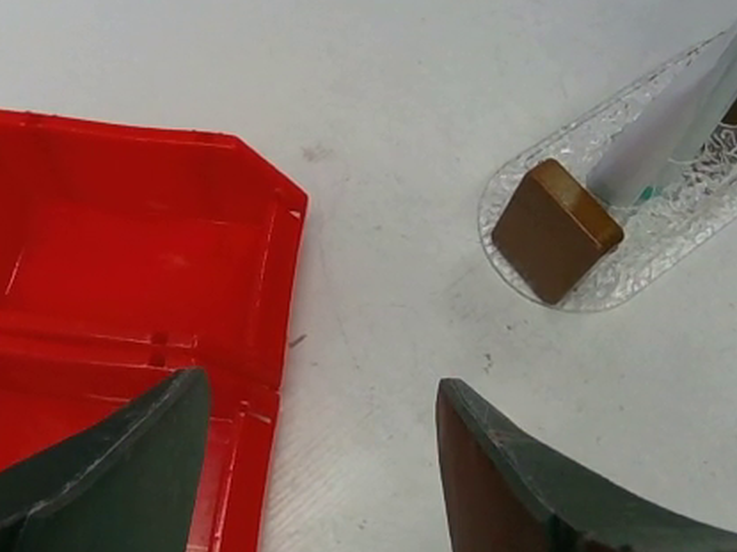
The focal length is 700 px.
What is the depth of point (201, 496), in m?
0.350
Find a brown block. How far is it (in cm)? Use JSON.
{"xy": [553, 231], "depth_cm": 37.5}
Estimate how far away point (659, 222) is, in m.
0.449
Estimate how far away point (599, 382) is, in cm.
41.3
